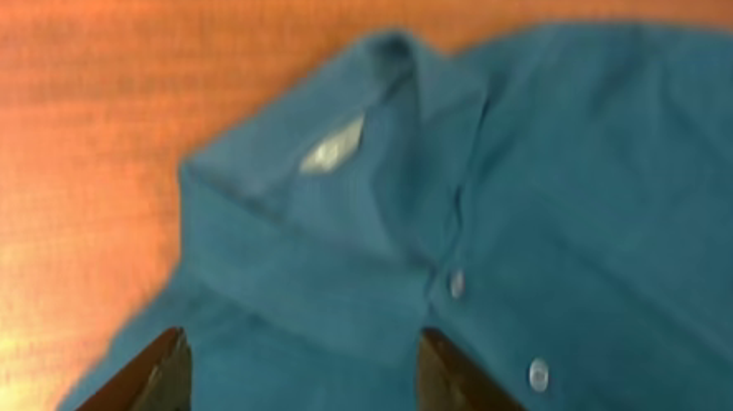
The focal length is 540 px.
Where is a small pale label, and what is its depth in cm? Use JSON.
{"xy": [337, 146], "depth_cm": 30.0}
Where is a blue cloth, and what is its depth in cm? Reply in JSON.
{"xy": [591, 164], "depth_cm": 32.2}
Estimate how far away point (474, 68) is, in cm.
33.1
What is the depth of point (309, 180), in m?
0.29
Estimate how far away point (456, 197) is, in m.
0.30
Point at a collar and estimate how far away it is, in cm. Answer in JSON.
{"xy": [337, 296], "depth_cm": 27.5}
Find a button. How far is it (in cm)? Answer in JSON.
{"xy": [540, 368], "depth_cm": 27.7}
